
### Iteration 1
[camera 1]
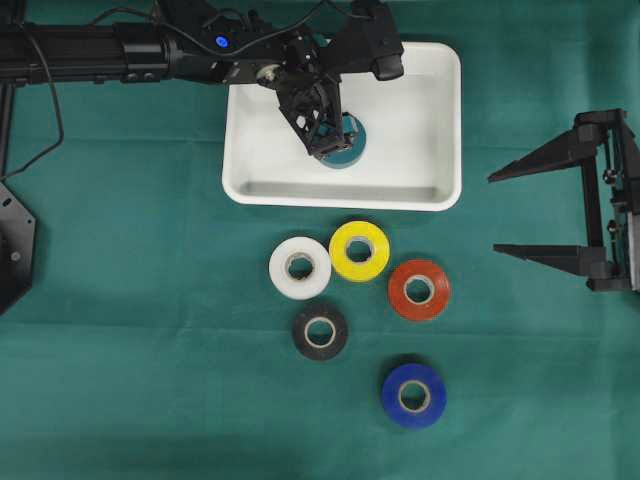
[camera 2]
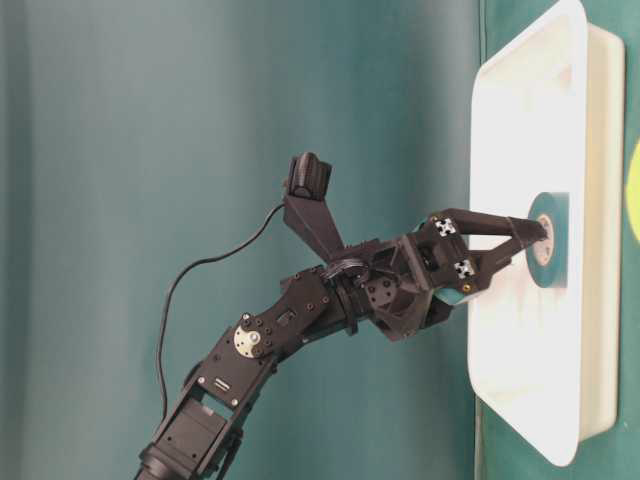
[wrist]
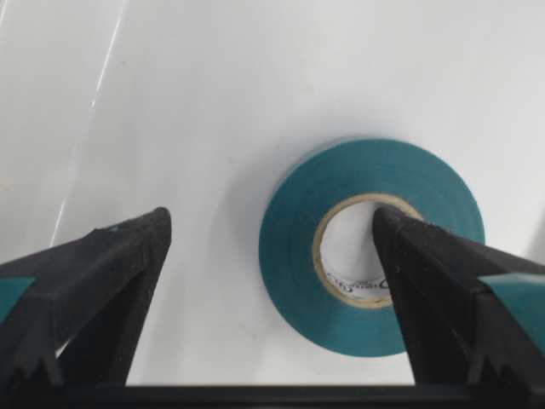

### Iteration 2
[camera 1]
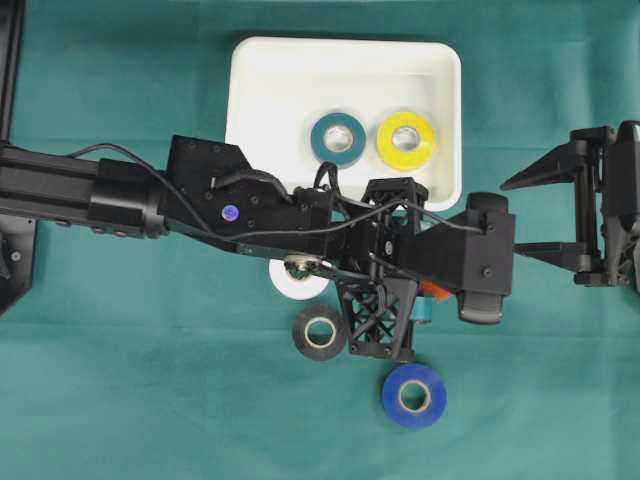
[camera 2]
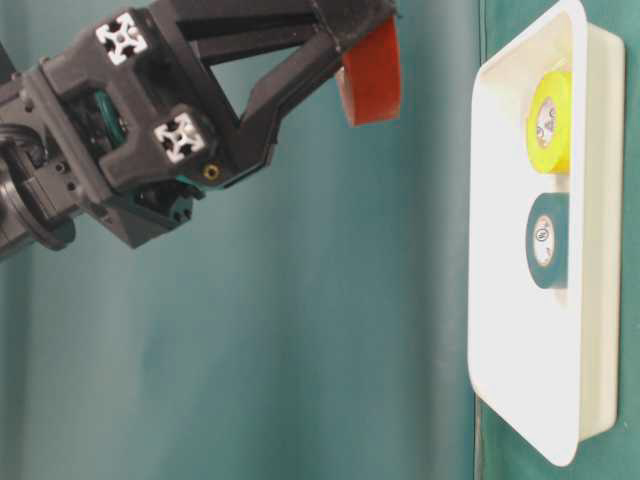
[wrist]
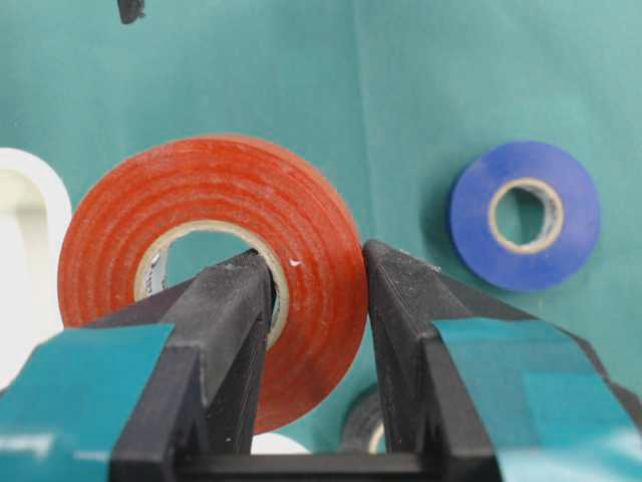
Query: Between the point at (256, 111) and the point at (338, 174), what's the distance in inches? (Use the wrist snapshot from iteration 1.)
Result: 1.6
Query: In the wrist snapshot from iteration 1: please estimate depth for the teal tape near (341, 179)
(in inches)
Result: 6.5
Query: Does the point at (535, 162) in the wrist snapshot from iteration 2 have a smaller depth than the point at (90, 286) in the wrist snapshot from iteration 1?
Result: No
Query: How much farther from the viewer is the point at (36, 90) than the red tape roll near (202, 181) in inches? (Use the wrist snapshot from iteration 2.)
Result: 8.1
